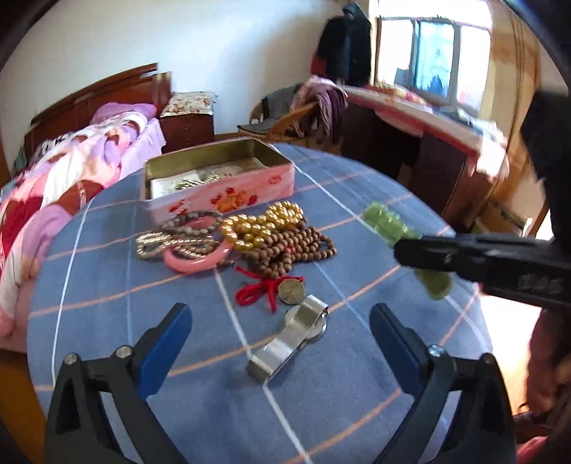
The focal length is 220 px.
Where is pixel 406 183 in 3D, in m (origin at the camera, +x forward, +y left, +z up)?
(1.673, -1.057, 0.436)

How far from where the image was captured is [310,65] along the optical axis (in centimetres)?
207.9

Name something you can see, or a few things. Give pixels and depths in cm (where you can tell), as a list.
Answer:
- silver metal watch [289, 339]: 13.4 cm
- coin [291, 292]: 17.7 cm
- pink bangle [196, 258]
- bracelet [386, 221]

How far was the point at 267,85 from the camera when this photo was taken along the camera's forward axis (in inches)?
82.42

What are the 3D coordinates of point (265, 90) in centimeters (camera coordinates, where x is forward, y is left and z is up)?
(212.0, 21.7, 162.1)

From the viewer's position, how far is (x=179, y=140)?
5.927ft

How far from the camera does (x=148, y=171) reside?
0.30 m

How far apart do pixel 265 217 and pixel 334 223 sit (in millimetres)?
84

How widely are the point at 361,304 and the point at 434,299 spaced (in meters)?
0.07

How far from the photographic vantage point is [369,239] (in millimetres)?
240

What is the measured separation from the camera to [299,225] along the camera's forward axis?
0.23m

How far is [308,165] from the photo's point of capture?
0.38 metres

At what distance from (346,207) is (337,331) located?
7.03 inches

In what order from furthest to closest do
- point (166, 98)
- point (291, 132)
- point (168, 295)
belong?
point (166, 98)
point (291, 132)
point (168, 295)

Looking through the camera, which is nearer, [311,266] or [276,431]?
[276,431]

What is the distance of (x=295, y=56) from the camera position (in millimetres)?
1956

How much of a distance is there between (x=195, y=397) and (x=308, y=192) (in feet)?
0.93

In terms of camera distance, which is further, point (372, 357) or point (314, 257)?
point (314, 257)
